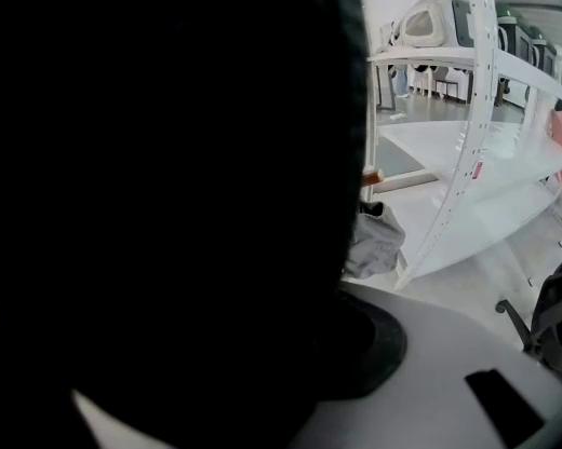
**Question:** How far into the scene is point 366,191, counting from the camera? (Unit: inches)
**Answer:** Around 38.6 inches

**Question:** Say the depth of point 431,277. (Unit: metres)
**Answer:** Around 0.652 metres

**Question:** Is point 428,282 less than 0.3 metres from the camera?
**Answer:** No

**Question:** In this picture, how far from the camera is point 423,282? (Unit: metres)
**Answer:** Around 0.661 metres

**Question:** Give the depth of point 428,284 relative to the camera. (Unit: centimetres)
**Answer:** Around 64.4 centimetres

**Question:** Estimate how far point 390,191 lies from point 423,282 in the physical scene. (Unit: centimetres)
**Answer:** Around 62.3 centimetres

